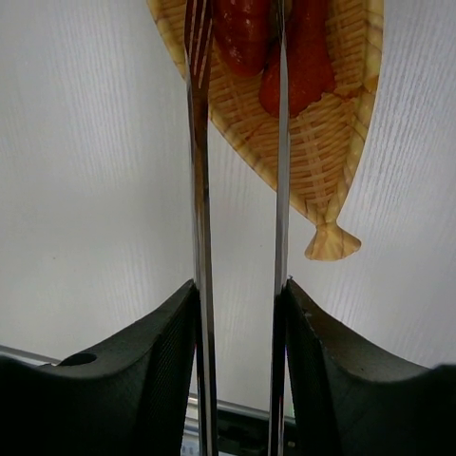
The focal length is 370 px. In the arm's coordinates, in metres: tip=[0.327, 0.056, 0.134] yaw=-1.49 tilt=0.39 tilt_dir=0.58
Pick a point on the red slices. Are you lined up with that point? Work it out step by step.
Red slices: at (307, 66)
Going straight down, the gripper lands at: (275, 172)
Gap right in the image ≈ 0.016 m
Gap up in the image ≈ 0.071 m
Image right, in the arm's axes = (cos(yaw), sin(yaw)) = (cos(-1.49), sin(-1.49)) = (0.081, -0.997)
Image up, in the arm's axes = (-sin(yaw), cos(yaw)) = (0.997, 0.081)
Move = gap right × image right + gap up × image up = 0.016 × (0.081, -0.997) + 0.071 × (0.997, 0.081) = (0.072, -0.010) m
Goal = tip + move = (0.327, 0.056) + (0.072, -0.010) = (0.399, 0.046) m
Length of the move = √(0.072² + (-0.010)²) = 0.073 m
Lined up (within 0.02 m)? 0.073 ≥ 0.02, so no
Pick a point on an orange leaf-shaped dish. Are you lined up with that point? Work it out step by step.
Orange leaf-shaped dish: at (326, 142)
Going straight down, the gripper lands at: (275, 172)
Gap right in the image ≈ 0.030 m
Gap up in the image ≈ 0.032 m
Image right, in the arm's axes = (cos(yaw), sin(yaw)) = (cos(-1.49), sin(-1.49)) = (0.081, -0.997)
Image up, in the arm's axes = (-sin(yaw), cos(yaw)) = (0.997, 0.081)
Move = gap right × image right + gap up × image up = 0.030 × (0.081, -0.997) + 0.032 × (0.997, 0.081) = (0.034, -0.027) m
Goal = tip + move = (0.327, 0.056) + (0.034, -0.027) = (0.361, 0.029) m
Length of the move = √(0.034² + (-0.027)²) = 0.043 m
Lined up (within 0.02 m)? 0.043 ≥ 0.02, so no
